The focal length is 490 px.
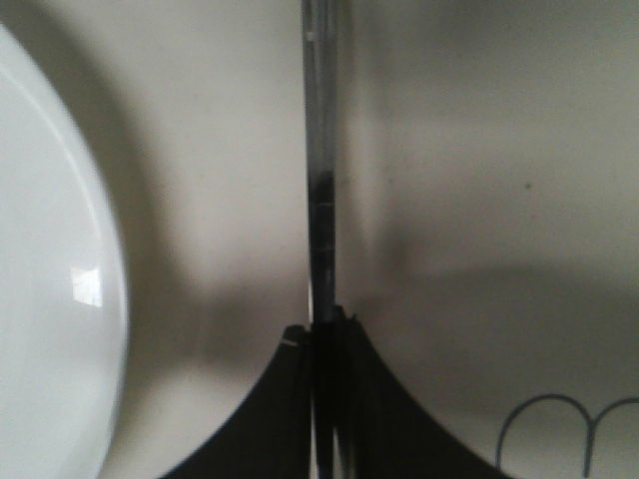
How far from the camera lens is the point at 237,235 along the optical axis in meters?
0.133

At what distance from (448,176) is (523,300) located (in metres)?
0.039

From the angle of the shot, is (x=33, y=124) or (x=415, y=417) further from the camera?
(x=33, y=124)

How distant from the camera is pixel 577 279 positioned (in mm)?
131

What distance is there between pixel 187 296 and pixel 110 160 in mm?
42

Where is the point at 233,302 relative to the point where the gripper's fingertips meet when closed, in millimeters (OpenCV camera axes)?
(-26, -11, 18)

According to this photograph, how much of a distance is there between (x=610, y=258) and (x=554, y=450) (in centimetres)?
5.4

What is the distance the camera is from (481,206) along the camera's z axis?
0.130 meters

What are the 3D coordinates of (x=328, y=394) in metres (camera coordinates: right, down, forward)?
(0.002, 0.033, 0.097)

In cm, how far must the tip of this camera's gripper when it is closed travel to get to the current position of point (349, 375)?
2.6

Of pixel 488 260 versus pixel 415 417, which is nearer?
pixel 415 417

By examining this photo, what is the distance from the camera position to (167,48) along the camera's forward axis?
0.422ft

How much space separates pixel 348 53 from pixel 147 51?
5.2 cm

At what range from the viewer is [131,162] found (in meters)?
0.132

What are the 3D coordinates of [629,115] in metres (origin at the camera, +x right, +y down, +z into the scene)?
(0.079, -0.029, 0.126)

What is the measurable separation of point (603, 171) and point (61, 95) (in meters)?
0.141

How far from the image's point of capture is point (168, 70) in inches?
5.08

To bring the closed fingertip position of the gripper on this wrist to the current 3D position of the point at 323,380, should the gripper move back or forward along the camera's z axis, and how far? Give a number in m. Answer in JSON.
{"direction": "back", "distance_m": 0.021}

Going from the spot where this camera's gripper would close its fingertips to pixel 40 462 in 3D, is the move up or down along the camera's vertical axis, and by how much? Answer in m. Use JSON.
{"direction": "down", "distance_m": 0.032}

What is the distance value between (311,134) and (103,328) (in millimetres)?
73

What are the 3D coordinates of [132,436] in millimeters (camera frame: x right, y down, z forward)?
(-52, 59, 141)

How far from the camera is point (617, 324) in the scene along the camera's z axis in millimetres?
131

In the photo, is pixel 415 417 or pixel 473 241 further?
pixel 473 241

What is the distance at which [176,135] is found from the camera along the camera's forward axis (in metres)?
0.131

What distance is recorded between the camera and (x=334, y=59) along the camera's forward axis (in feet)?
0.415
